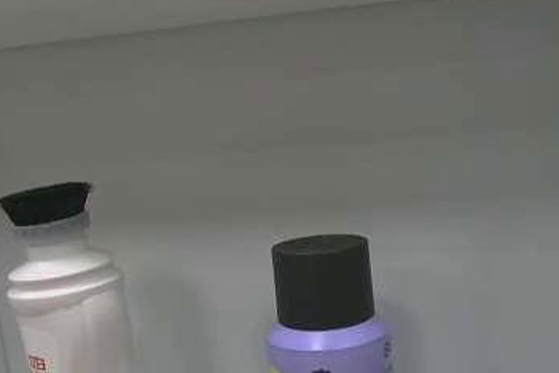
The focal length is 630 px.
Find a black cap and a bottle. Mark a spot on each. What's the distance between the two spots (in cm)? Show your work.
Black cap: pixel (322, 270), depth ≈ 19.7 cm
Bottle: pixel (330, 346), depth ≈ 19.9 cm
Difference in the image plane ≈ 2.4 cm
Depth difference = 19.9 − 19.7 = 0.2 cm
Straight-line distance = √(difference in the image plane² + depth difference²) = √(2.4² + 0.2²) = 2.4 cm
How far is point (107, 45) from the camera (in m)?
0.25
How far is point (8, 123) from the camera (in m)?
0.27
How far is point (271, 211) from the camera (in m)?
0.26
